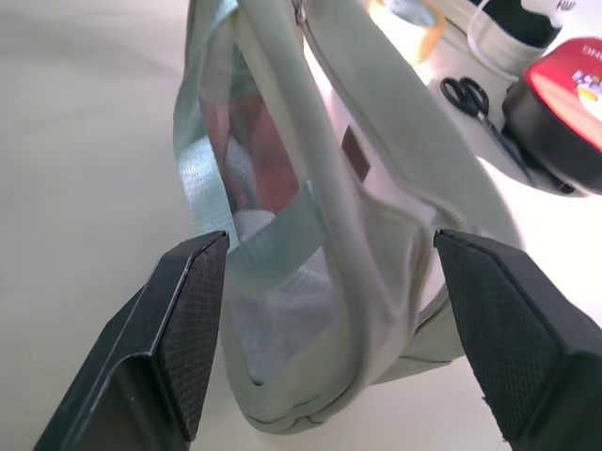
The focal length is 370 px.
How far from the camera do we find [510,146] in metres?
0.432

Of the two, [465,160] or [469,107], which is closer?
[465,160]

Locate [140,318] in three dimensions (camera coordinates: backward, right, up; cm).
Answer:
(-6.2, -2.6, -1.6)

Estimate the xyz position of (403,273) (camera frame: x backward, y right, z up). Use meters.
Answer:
(-0.105, 0.030, -0.014)

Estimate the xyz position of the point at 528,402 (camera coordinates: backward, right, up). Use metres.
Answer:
(-0.063, 0.040, -0.031)

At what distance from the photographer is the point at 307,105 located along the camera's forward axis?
117mm

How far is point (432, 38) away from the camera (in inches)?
17.90

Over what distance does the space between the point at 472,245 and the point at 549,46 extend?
0.591m

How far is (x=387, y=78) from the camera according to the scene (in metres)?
0.142

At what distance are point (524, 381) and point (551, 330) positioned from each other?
0.012 meters

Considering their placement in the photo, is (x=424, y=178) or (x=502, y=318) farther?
(x=424, y=178)

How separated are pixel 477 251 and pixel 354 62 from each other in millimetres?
93

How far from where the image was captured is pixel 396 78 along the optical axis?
14.2 centimetres

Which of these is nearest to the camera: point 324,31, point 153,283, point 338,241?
point 153,283

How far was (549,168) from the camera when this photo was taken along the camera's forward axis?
1.285ft

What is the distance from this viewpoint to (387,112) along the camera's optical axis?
0.445 feet

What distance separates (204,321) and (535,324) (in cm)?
6.2

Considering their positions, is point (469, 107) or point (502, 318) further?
point (469, 107)

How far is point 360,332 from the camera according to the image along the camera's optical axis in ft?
0.327

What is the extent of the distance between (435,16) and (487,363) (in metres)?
0.517

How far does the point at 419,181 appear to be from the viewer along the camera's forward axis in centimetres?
12.2

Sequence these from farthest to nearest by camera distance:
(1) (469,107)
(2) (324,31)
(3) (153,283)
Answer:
(1) (469,107)
(2) (324,31)
(3) (153,283)

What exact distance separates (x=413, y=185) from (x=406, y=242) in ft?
0.076
